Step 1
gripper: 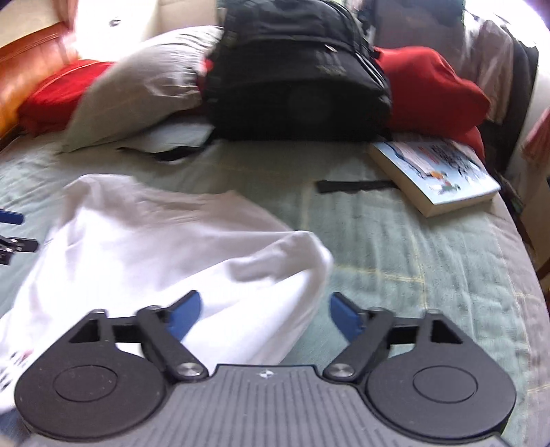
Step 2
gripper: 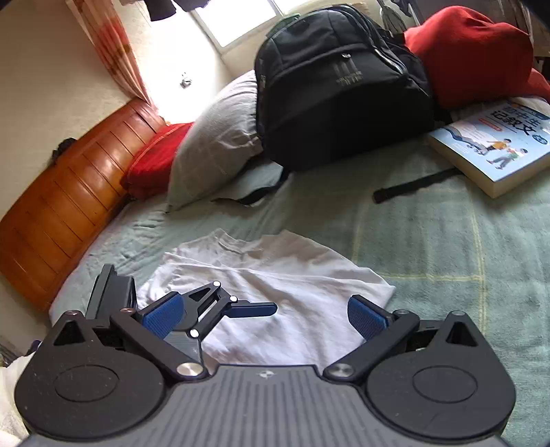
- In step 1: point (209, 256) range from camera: 0.277 meters.
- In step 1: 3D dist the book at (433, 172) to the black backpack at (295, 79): 0.286 meters.
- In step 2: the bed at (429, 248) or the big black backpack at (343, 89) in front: The bed.
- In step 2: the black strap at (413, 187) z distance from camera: 0.321 meters.
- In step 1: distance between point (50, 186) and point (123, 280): 0.388 meters.
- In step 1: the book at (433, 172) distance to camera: 0.377 meters.
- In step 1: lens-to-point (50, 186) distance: 0.410 meters.
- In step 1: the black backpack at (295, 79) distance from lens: 0.320 meters.
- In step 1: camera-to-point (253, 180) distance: 0.377 meters.
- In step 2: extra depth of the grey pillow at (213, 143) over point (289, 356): 0.415 meters.
